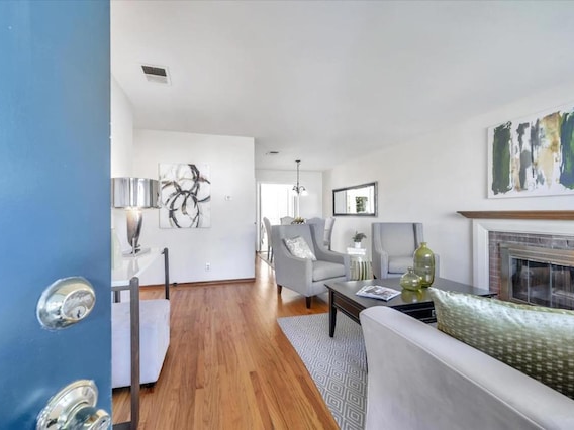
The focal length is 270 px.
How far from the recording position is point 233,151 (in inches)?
164

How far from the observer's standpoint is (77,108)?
1.25ft

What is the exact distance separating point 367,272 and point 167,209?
302cm

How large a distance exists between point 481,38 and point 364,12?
0.93 meters

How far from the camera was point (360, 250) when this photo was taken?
5.73m

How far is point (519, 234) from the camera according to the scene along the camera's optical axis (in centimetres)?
301

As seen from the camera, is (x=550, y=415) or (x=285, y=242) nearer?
(x=550, y=415)

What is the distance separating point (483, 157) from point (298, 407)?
355cm

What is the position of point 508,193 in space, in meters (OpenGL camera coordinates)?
(2.51, 0.25, -3.13)

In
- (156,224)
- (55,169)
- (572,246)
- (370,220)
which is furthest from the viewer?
(370,220)

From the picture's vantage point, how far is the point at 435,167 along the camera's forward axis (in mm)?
4112

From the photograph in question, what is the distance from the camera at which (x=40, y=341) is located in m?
0.31

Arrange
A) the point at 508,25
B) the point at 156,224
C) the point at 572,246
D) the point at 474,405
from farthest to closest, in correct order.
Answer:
1. the point at 156,224
2. the point at 572,246
3. the point at 508,25
4. the point at 474,405

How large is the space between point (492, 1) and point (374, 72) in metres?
0.85

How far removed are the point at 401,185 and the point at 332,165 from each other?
2335mm

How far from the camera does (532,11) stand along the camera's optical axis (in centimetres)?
168

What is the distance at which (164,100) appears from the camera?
2766 mm

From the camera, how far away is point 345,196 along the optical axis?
671 centimetres

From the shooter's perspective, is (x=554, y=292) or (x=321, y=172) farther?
(x=321, y=172)

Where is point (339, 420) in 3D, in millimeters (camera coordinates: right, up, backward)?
(271, -1083, -1414)

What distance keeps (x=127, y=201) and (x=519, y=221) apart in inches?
152

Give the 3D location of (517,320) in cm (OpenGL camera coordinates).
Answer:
(65, -30, -78)

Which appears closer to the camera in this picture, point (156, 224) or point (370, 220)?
point (156, 224)
